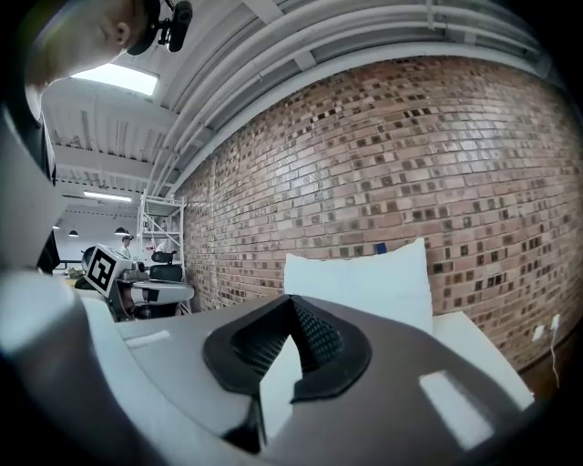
Distance from the spot at pixel column 229, row 217 to the point near column 364, row 278? Answer in a sentence.
Answer:
Taking depth into account, the point near column 364, row 278 and the spot at pixel column 229, row 217 are 42.9 inches apart.
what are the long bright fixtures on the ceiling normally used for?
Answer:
lighting up the room
Are the camera and the spot at pixel column 178, row 236 more than 200 inches apart? Reply YES or NO.
Answer:
NO
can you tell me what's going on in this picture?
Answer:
it's a fisheye view of an indoor workspace with a brick wall, a white ceiling with pipes, a grey surface with a black mesh-like piece in front, and part of a person's head at the top left.
